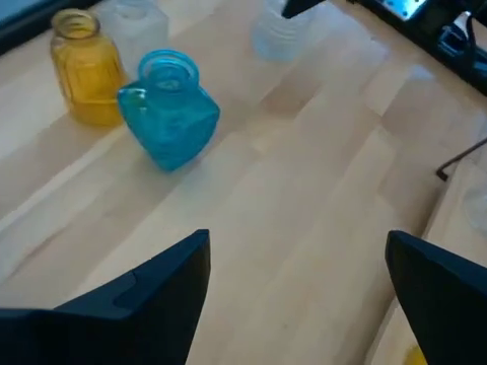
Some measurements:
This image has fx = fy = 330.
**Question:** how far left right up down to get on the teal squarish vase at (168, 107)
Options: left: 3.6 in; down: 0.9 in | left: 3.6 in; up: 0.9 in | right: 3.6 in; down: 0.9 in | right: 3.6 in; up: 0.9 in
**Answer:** left: 3.6 in; up: 0.9 in

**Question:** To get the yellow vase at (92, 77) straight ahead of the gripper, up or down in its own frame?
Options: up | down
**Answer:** up

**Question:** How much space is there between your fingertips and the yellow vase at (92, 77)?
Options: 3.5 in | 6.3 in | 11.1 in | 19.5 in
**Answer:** 11.1 in

